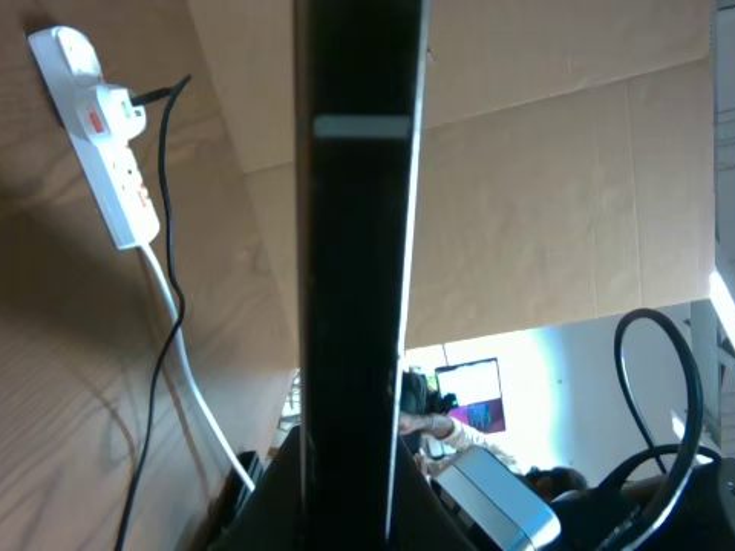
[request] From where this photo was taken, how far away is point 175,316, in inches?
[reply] Looks like 22.5 inches.
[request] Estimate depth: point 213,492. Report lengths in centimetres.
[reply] Close to 58.3 centimetres.
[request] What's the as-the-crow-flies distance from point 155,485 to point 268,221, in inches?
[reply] roughly 22.2 inches
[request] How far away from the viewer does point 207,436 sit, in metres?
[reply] Maybe 0.596 metres.
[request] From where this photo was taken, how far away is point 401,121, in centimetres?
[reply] It's roughly 4.8 centimetres from the lens.
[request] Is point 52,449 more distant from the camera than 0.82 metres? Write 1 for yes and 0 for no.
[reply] 0
